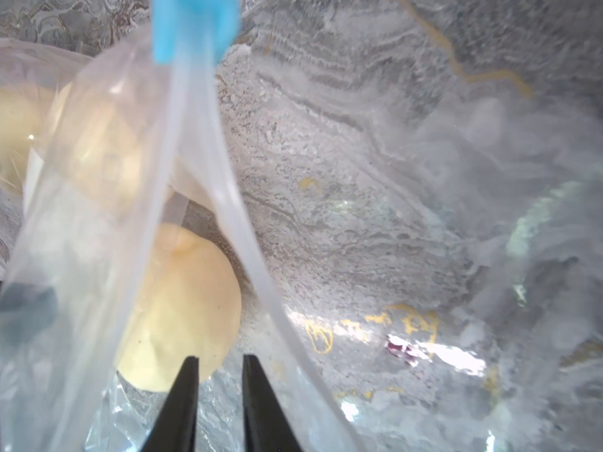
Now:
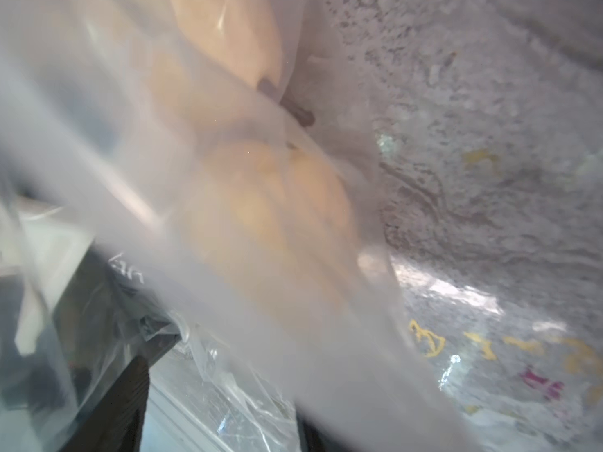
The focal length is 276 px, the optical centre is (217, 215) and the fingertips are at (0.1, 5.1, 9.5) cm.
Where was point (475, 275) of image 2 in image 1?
[331, 268]
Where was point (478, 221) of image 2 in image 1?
[320, 227]
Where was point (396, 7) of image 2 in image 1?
[240, 101]
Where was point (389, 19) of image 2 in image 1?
[238, 108]
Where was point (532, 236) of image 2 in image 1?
[351, 230]
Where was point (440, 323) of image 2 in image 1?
[324, 317]
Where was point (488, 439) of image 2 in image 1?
[390, 423]
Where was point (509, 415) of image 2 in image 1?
[393, 390]
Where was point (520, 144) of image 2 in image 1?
[324, 170]
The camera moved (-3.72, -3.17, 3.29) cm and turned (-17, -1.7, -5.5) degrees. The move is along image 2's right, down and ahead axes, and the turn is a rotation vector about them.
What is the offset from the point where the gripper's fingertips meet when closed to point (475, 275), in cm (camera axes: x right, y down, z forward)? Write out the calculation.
Same point in image 1: (331, 268)
Lens distortion: small
With the camera's turn undone = (331, 268) rotated by (17, 1.7, 5.5) degrees = (337, 197)
Parallax in x = 337 - 475 = -138 px
Pixels from centre = 337 - 217 = 120 px
Depth = (focal length * move right - pixels from centre * move ahead) / parallax = (276 * (-3.72) - 120 * 3.29) / (-138) = (-1026.72 - 394.8) / (-138) = -1421.52 / (-138) = 10.3 cm
Right of the camera = (x - centre x) * depth / focal length = (475 - 217) * 10.3 / 276 = 9.6 cm
Down from the camera = (y - centre y) * depth / focal length = (275 - 215) * 10.3 / 276 = 2.2 cm
From the fingertips = (right, down, depth) - fingertips = (9.6, 2.2, 10.3) - (0.1, 5.1, 9.5) = (9.5, -2.9, 0.8) cm
If I closed now, would that point be between the fingertips? no
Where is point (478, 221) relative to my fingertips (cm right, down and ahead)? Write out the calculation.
Same point in image 1: (320, 227)
Lens distortion: small
With the camera's turn undone = (320, 227) rotated by (17, 1.7, 5.5) degrees = (335, 154)
Parallax in x = 335 - 478 = -143 px
Pixels from centre = 335 - 217 = 118 px
Depth = (focal length * move right - pixels from centre * move ahead) / parallax = (276 * (-3.72) - 118 * 3.29) / (-143) = (-1026.72 - 388.22) / (-143) = -1414.94 / (-143) = 9.9 cm
Right of the camera = (x - centre x) * depth / focal length = (478 - 217) * 9.9 / 276 = 9.4 cm
Down from the camera = (y - centre y) * depth / focal length = (221 - 215) * 9.9 / 276 = 0.2 cm
From the fingertips = (right, down, depth) - fingertips = (9.4, 0.2, 9.9) - (0.1, 5.1, 9.5) = (9.3, -4.9, 0.4) cm
If I closed now, would that point be between the fingertips? no
